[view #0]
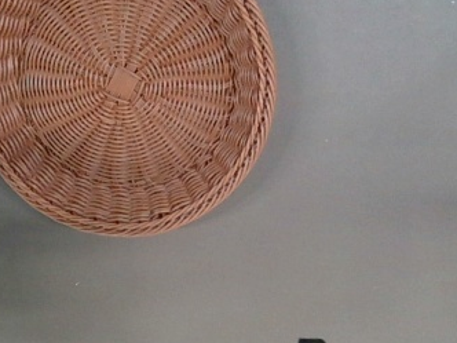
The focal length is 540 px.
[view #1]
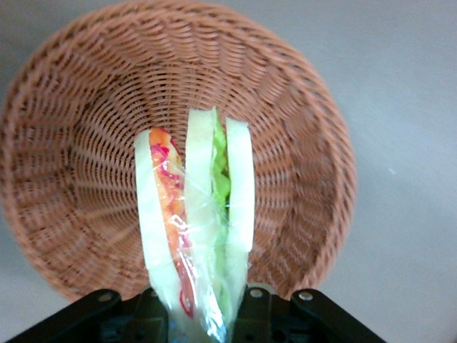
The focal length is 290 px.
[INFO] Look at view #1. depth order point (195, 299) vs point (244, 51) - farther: Point (244, 51)
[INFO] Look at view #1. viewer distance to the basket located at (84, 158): 27 cm
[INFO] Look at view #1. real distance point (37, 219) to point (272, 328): 25 cm
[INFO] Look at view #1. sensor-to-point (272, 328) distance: 9 cm
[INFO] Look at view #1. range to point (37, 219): 26 cm
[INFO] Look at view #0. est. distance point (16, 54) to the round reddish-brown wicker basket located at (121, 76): 11 cm
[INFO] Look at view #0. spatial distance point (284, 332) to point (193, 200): 21 cm
